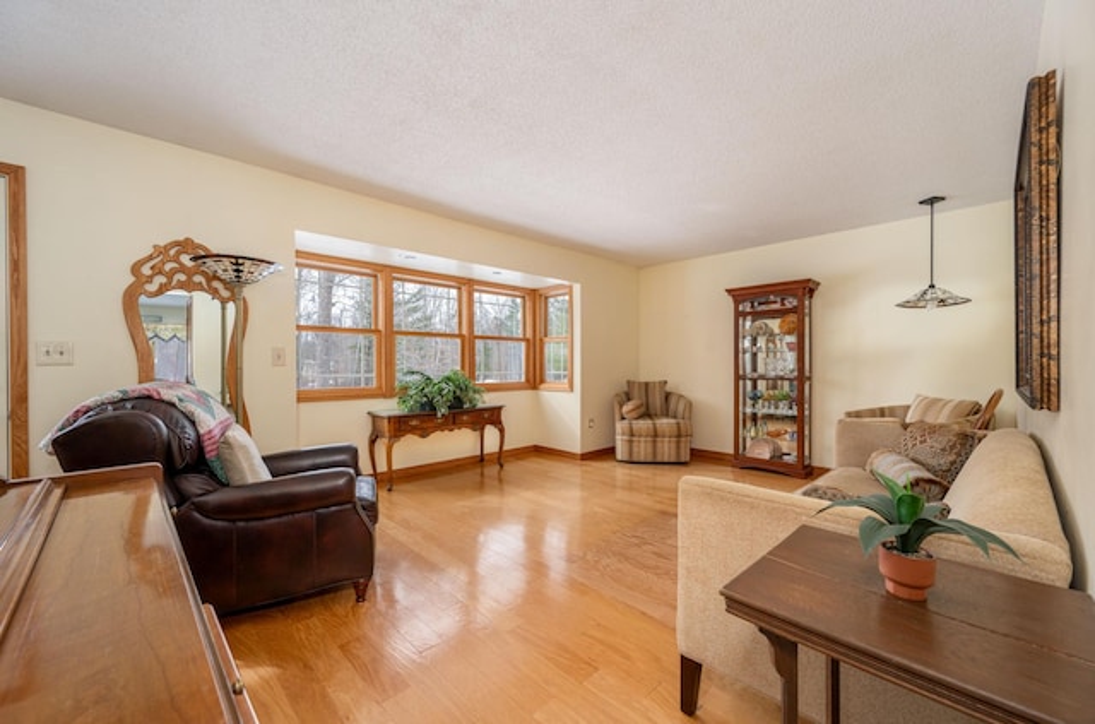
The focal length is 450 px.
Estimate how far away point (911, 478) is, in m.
1.923
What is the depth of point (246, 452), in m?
2.002
